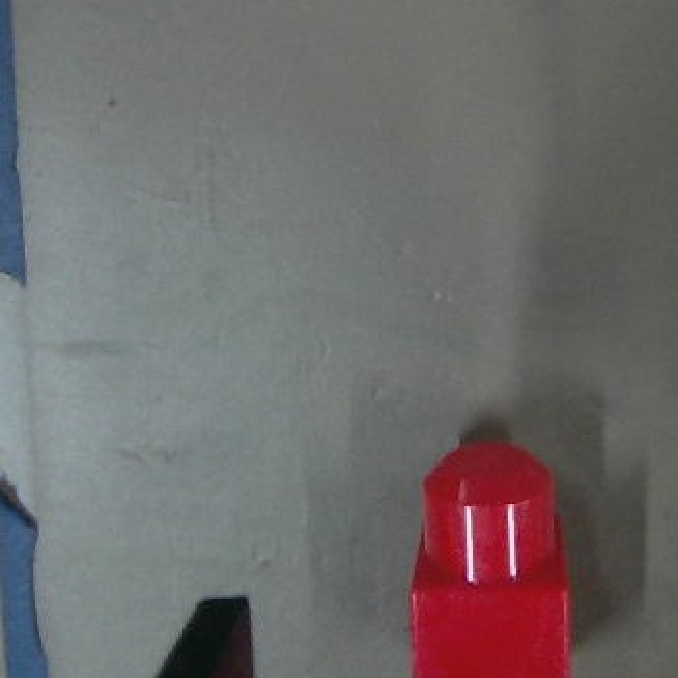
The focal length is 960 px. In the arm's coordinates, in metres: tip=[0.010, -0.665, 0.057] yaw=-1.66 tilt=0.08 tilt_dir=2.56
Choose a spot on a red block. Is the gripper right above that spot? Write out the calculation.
Red block: pixel (490, 600)
Spot straight below the gripper: (534, 532)
Error right in the picture ≈ -0.009 m
Error up in the picture ≈ -0.011 m
Picture right, in the arm's axes = (cos(yaw), sin(yaw)) = (cos(-1.66), sin(-1.66)) = (-0.089, -0.996)
Picture up, in the arm's axes = (-sin(yaw), cos(yaw)) = (0.996, -0.089)
Move = error right · picture right + error up · picture up = -0.009 · (-0.089, -0.996) + (-0.011) · (0.996, -0.089) = (-0.010, 0.010) m
Goal = tip + move = (0.010, -0.665) + (-0.010, 0.010) = (0.000, -0.655) m
Length of the move = √((-0.010)² + 0.010²) = 0.014 m
Lined up (within 0.02 m)? 0.014 < 0.02, so yes
